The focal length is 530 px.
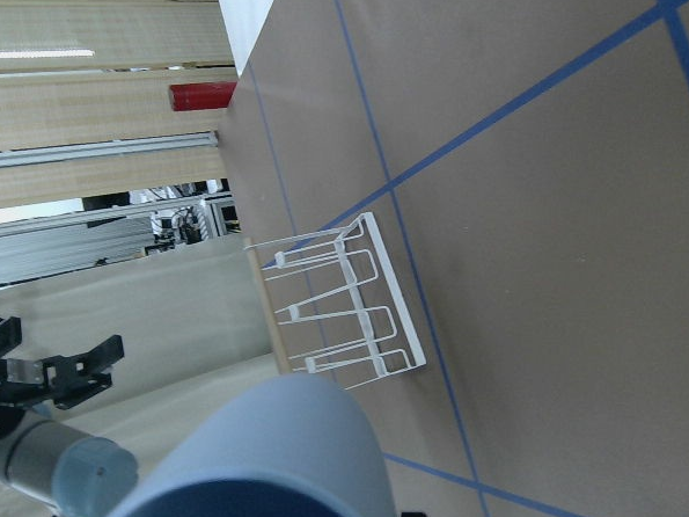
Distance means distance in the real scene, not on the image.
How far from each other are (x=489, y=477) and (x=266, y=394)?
531 millimetres

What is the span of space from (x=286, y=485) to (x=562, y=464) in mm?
470

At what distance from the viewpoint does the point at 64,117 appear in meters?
1.654

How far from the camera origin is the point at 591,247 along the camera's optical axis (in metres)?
0.423

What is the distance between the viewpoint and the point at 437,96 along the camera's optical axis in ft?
1.797

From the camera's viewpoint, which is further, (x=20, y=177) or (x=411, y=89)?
(x=20, y=177)

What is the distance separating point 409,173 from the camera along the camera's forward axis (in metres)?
0.618

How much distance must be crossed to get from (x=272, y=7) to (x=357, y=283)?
46.4cm

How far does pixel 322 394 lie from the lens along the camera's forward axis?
15.5cm

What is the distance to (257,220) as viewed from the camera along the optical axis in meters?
1.120

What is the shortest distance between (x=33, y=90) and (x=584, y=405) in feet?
5.746

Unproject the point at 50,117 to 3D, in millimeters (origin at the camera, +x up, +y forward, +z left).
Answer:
(432, 1635, 902)

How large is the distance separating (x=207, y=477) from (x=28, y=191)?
1.824 metres

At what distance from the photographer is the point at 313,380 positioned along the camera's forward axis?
168mm

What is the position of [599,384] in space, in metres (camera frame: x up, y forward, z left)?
(-0.104, 0.444, -0.212)

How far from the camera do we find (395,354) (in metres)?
0.724

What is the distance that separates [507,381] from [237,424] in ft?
1.519

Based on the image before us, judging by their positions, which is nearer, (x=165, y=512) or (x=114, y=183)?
(x=165, y=512)

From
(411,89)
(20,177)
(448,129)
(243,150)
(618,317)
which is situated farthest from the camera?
(20,177)

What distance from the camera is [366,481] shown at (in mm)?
123

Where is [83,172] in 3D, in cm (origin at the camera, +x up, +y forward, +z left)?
(27.9, 172.5, 84.1)

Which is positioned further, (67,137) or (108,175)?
(108,175)

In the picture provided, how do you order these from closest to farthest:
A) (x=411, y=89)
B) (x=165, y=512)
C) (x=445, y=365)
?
(x=165, y=512)
(x=411, y=89)
(x=445, y=365)
